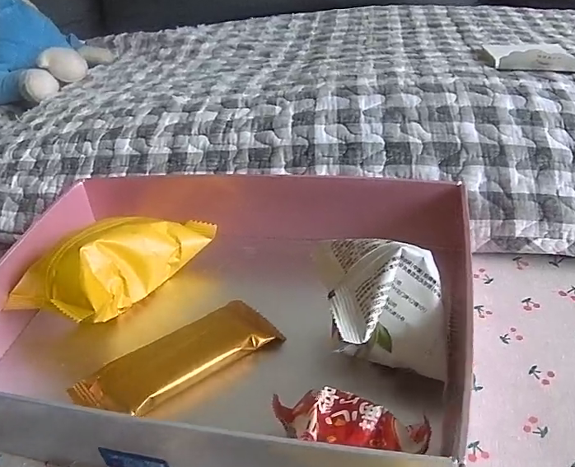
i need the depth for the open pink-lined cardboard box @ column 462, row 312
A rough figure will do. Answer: The distance between the lens and the open pink-lined cardboard box @ column 462, row 312 is 266 millimeters.
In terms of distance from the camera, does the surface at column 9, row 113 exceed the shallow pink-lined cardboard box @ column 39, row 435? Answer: yep
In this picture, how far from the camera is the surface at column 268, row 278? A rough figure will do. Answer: In camera coordinates, the surface at column 268, row 278 has a depth of 356 millimeters.
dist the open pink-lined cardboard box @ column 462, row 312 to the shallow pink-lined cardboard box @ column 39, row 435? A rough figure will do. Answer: Between the open pink-lined cardboard box @ column 462, row 312 and the shallow pink-lined cardboard box @ column 39, row 435, the distance is 193 millimeters.
